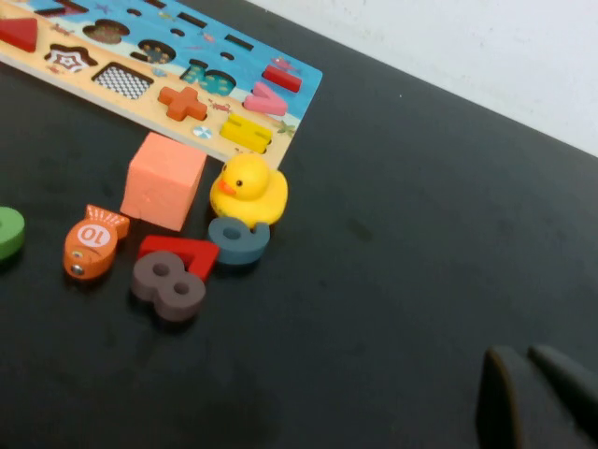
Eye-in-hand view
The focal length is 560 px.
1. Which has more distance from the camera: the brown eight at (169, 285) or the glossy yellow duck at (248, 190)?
The glossy yellow duck
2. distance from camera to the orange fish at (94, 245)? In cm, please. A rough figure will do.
29 centimetres
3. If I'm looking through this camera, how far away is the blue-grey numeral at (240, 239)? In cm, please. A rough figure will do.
33 centimetres
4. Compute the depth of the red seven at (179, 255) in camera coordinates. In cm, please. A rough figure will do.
31 centimetres
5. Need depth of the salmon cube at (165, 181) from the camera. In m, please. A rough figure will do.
0.31 metres
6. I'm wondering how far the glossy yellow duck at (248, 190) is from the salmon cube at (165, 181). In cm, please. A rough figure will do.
5 centimetres
